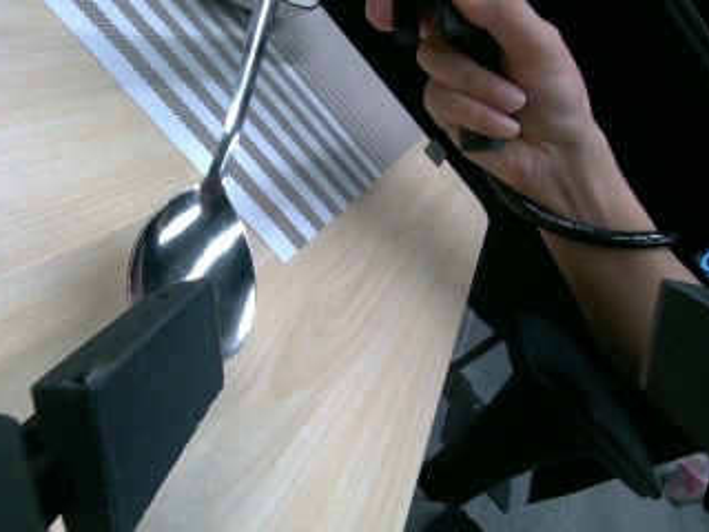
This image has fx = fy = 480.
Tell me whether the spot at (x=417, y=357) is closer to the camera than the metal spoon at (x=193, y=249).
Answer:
no
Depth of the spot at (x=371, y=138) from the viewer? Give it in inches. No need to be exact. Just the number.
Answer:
14
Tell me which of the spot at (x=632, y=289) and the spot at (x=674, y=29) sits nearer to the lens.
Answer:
spot at (x=632, y=289)
